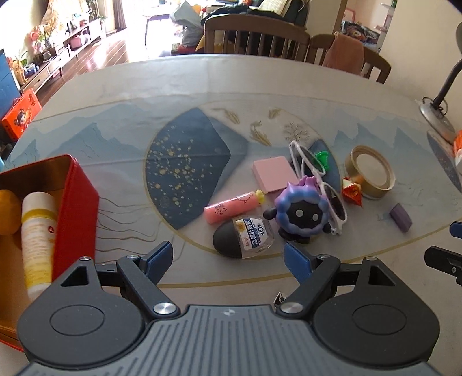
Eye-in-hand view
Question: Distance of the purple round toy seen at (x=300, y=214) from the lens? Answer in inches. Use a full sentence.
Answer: The distance from the camera to the purple round toy seen at (x=300, y=214) is 6.8 inches.

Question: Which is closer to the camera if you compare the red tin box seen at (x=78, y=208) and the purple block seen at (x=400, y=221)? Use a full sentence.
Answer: In the depth comparison of the red tin box seen at (x=78, y=208) and the purple block seen at (x=400, y=221), the closer one is the red tin box.

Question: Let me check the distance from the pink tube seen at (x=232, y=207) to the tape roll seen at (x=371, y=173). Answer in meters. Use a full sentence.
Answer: The distance separating the pink tube seen at (x=232, y=207) and the tape roll seen at (x=371, y=173) is roughly 0.189 meters.

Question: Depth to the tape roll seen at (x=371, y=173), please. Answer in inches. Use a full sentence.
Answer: The z-distance from the camera to the tape roll seen at (x=371, y=173) is 9.3 inches.

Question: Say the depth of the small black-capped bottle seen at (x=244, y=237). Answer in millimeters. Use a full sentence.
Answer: The estimated depth of the small black-capped bottle seen at (x=244, y=237) from the camera is 185 millimeters.

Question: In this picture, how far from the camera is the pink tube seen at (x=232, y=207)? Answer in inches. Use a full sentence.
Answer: From the viewpoint of this photo, the pink tube seen at (x=232, y=207) is 8.0 inches away.

